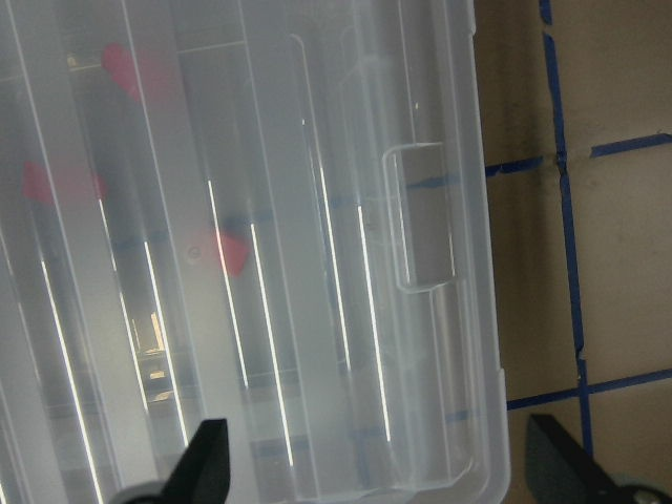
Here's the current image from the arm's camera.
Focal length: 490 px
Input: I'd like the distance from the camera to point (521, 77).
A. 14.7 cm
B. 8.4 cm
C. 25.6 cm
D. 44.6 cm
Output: D
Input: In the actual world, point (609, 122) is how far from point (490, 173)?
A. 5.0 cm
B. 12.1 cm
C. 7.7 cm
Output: B
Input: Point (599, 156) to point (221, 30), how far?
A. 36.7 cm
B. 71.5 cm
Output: A
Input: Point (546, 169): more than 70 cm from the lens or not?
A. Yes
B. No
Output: B
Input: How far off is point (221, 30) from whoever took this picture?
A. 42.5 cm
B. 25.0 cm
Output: A
